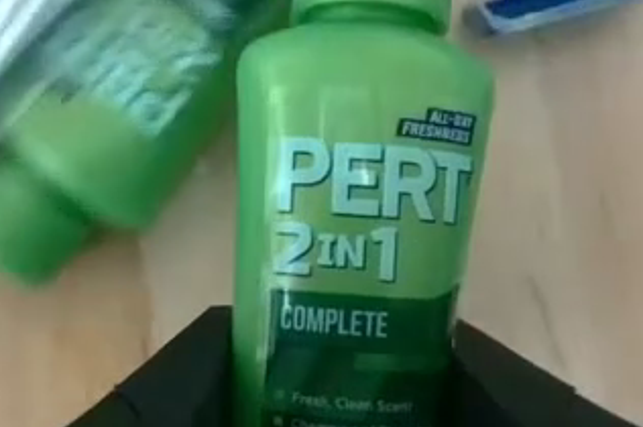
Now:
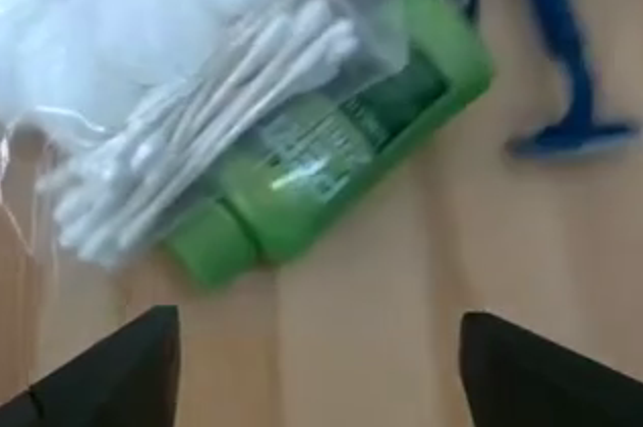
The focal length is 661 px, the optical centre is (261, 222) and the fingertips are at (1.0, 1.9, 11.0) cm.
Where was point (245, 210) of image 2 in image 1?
[39, 167]
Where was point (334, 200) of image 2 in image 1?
[173, 129]
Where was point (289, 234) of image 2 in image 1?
[114, 189]
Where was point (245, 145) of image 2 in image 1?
[26, 75]
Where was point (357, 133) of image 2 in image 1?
[188, 22]
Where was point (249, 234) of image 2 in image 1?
[56, 200]
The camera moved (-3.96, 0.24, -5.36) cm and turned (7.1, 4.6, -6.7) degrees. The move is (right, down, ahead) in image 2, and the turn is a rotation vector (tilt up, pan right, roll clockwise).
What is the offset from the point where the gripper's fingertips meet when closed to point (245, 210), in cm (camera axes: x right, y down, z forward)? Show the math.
Same point in image 1: (39, 167)
Lens distortion: small
With the camera's turn undone = (39, 167) rotated by (-7.1, -4.6, 6.7) degrees = (-17, 219)
Shift in x = -17 − 245 = -262 px
Pixels from centre = -17 − 261 = -278 px
Depth = (focal length × move right − pixels from centre × move ahead) / shift = (661 × (-3.96) − (-278) × (-5.36)) / (-262) = (-2617.56 − 1490.08) / (-262) = -4107.64 / (-262) = 15.7 cm
Right of the camera = (x − centre x) × depth / focal length = (245 − 261) × 15.7 / 661 = -0.4 cm
Down from the camera = (y − centre y) × depth / focal length = (210 − 222) × 15.7 / 661 = -0.3 cm
Offset = (right, down, depth) − fingertips = (-0.4, -0.3, 15.7) − (1.0, 1.9, 11.0) = (-1.4, -2.2, 4.7) cm
Between the fingers? no
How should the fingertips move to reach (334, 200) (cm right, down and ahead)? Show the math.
Same point in image 1: (173, 129)
Lens distortion: small
With the camera's turn undone = (173, 129) rotated by (-7.1, -4.6, 6.7) degrees = (126, 198)
Shift in x = 126 − 334 = -208 px
Pixels from centre = 126 − 261 = -135 px
Depth = (focal length × move right − pixels from centre × move ahead) / shift = (661 × (-3.96) − (-135) × (-5.36)) / (-208) = (-2617.56 − 723.6) / (-208) = -3341.16 / (-208) = 16.1 cm
Right of the camera = (x − centre x) × depth / focal length = (334 − 261) × 16.1 / 661 = 1.8 cm
Down from the camera = (y − centre y) × depth / focal length = (200 − 222) × 16.1 / 661 = -0.5 cm
Offset = (right, down, depth) − fingertips = (1.8, -0.5, 16.1) − (1.0, 1.9, 11.0) = (0.8, -2.4, 5.1) cm
Between the fingers? no
